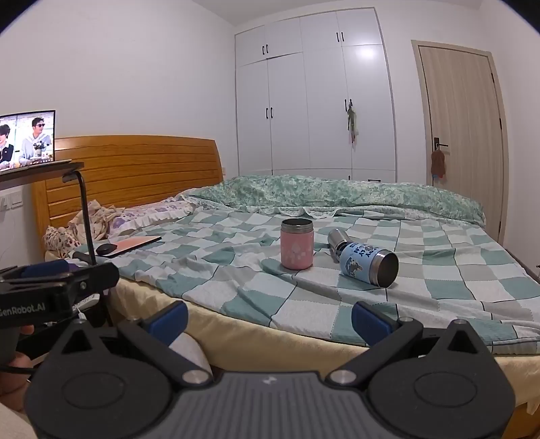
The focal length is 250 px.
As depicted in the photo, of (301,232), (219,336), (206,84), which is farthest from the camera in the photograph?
(206,84)

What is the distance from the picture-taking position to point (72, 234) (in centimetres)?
85.6

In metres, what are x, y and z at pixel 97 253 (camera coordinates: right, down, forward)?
(-0.620, 0.036, 0.727)

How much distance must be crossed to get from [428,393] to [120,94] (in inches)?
82.48

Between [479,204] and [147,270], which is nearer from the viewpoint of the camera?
[147,270]

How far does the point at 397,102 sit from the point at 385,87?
0.185 metres

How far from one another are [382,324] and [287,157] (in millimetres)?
2602

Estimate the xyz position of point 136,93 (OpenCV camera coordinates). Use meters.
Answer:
(-1.065, -1.170, 1.481)

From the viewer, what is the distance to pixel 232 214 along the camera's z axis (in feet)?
4.087

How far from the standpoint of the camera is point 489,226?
174.7cm

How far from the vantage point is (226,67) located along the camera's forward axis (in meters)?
2.346

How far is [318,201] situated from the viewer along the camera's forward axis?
1.298 metres

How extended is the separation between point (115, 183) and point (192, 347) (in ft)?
4.748

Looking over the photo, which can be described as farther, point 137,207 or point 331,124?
point 331,124

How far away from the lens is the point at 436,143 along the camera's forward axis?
5.919ft

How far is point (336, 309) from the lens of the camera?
41.3 centimetres

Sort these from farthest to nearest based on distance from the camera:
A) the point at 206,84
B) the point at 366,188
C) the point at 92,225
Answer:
the point at 206,84
the point at 366,188
the point at 92,225

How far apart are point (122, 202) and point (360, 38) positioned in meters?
2.616

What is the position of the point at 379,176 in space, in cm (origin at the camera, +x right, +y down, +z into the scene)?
(99.4, -63.3, 215.3)

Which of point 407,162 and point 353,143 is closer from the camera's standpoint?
point 407,162

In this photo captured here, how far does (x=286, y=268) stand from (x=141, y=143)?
1.590 meters

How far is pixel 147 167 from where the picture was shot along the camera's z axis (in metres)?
1.627

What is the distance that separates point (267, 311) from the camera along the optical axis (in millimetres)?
411
